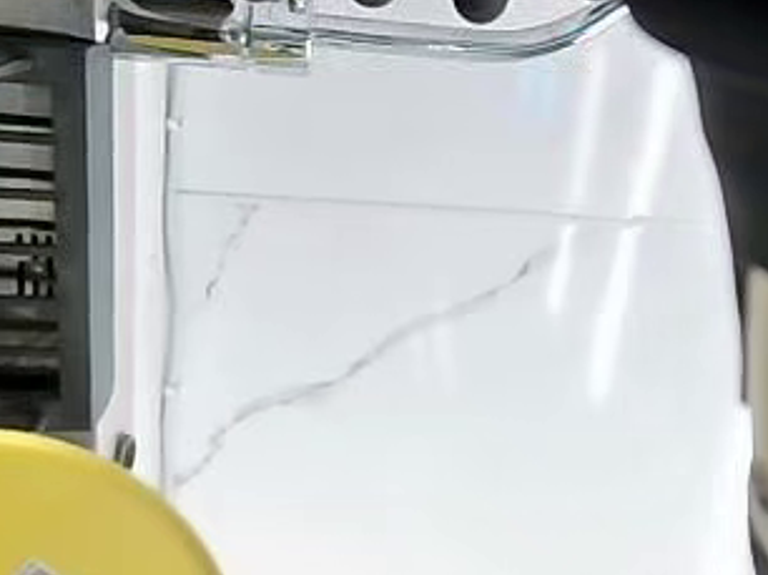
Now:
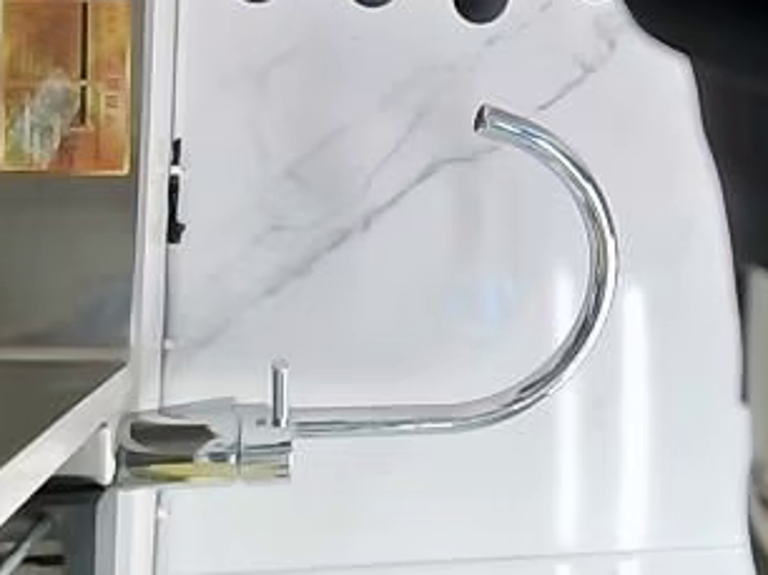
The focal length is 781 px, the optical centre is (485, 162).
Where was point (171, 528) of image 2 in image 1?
[183, 143]
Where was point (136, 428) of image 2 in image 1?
out of view
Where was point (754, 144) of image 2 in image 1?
on the gripper
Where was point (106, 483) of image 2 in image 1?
[97, 40]
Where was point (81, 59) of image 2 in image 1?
out of view
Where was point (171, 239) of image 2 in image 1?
out of view
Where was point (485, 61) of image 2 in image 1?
out of view
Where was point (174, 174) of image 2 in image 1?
out of view
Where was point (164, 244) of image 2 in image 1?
out of view
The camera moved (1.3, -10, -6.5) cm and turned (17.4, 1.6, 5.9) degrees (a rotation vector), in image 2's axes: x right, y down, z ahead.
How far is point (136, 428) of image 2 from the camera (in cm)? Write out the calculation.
Match in image 1: out of view, so can't triangulate
Estimated depth ≈ 44.6 cm
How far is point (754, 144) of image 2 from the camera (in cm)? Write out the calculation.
Match in image 1: it moves with the camera, so can't triangulate
Estimated depth ≈ 6.1 cm
